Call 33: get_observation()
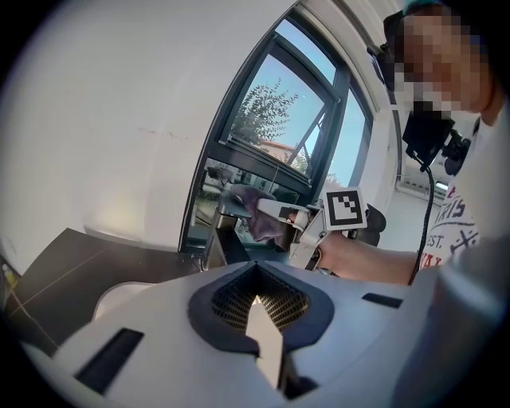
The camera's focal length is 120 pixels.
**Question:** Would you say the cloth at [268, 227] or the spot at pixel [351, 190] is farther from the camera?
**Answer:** the cloth at [268, 227]

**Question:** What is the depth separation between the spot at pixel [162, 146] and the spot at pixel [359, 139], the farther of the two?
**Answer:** 0.911 meters

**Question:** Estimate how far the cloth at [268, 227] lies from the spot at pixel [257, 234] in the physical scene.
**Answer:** 0.023 meters

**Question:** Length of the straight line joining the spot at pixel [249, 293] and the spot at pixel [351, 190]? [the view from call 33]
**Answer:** 0.197 meters

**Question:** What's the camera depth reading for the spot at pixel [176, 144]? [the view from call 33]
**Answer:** 0.220 meters

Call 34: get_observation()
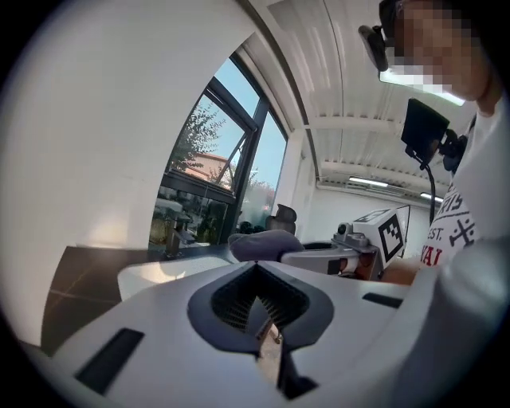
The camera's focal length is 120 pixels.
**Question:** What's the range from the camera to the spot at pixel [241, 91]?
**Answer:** 1.068 meters

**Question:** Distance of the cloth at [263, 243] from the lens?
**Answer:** 0.153 meters

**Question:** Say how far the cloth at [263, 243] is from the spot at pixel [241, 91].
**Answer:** 1.612 meters

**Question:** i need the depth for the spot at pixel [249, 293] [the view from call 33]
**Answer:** 0.092 meters

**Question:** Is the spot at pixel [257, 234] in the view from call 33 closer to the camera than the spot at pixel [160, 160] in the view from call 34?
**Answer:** yes

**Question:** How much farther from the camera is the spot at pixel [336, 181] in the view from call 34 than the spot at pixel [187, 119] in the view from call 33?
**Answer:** 3.633 meters

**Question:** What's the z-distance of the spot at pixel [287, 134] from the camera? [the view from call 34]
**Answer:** 1.883 meters

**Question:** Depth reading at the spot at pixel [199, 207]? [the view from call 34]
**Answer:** 1.051 meters

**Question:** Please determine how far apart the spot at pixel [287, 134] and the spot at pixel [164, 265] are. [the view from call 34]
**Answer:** 2.280 meters

